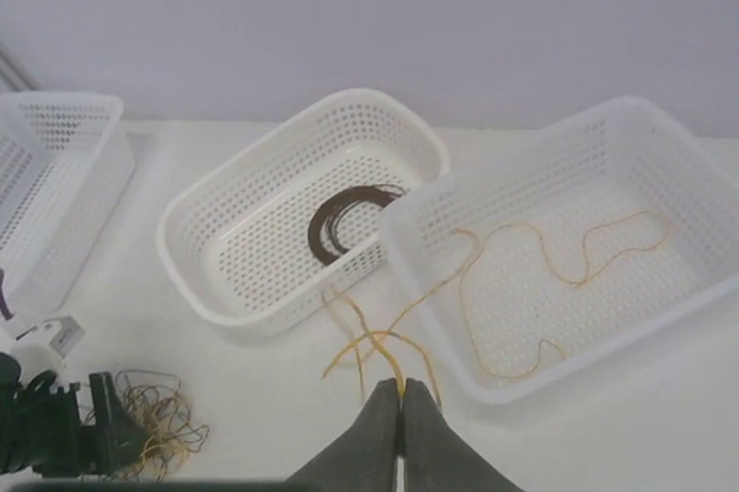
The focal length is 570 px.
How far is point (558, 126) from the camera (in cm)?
66.0
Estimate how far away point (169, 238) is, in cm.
71.1
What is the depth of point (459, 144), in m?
0.81
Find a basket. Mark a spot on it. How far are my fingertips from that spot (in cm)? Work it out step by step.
Where the fingertips would meet: at (399, 389), depth ≈ 14.9 cm
Basket: at (619, 160), depth ≈ 70.2 cm
Ahead = object depth − fingertip depth = 70.2 − 14.9 = 55.3 cm
Right of the fingertips ≈ 26.8 cm
Down from the fingertips ≈ -22.0 cm
Total distance = √(ahead² + right² + down²) = √(55.3² + 26.8² + (-22.0)²) = 65.3 cm
